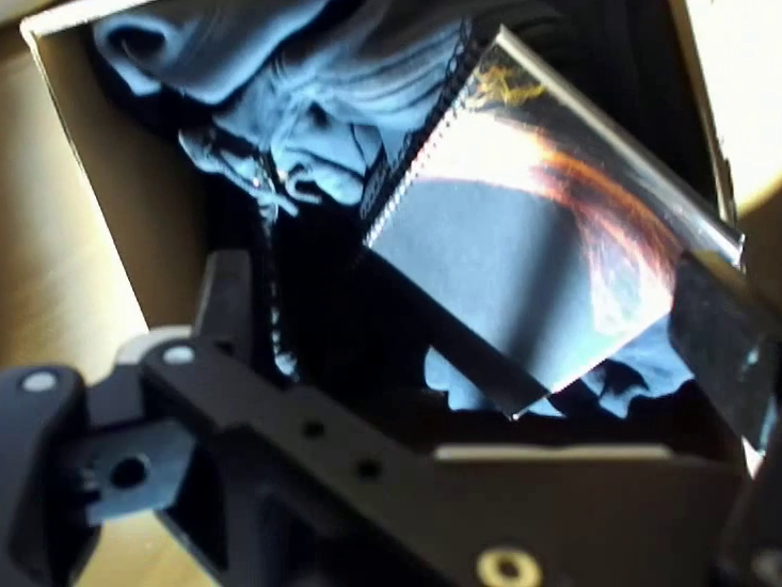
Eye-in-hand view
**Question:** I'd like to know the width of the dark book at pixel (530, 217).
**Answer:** 153 mm.

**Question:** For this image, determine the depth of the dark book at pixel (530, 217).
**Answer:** 408 mm.

